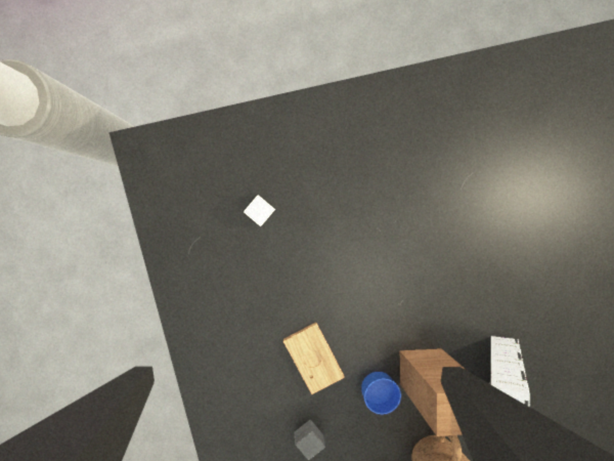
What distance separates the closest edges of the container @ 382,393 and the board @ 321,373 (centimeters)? 3
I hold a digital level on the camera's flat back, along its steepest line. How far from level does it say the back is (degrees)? 6
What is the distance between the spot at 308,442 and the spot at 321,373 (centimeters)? 9
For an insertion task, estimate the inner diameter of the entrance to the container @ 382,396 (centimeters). 5
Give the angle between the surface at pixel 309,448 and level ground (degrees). 0
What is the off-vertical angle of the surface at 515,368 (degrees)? 0
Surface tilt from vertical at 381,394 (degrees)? 90
